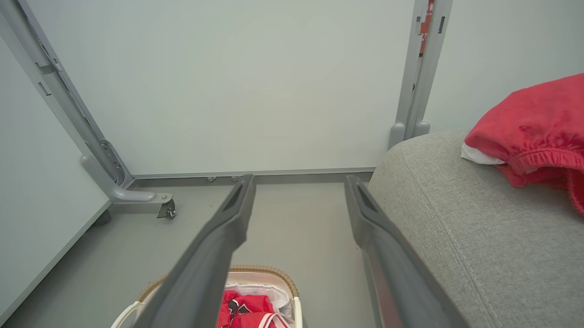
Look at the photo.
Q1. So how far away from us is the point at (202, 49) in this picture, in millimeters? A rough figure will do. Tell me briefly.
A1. Somewhere near 569 millimetres.

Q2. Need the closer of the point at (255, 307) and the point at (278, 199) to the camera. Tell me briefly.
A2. The closer one is the point at (255, 307).

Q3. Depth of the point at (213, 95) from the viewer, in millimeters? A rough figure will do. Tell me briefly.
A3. About 640 millimetres from the camera.

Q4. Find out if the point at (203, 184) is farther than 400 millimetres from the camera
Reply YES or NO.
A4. YES

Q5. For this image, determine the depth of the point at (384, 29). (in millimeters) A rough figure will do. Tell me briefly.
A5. Around 512 millimetres.

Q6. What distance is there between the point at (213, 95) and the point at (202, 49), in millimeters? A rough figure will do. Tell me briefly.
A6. It comes to 118 millimetres.

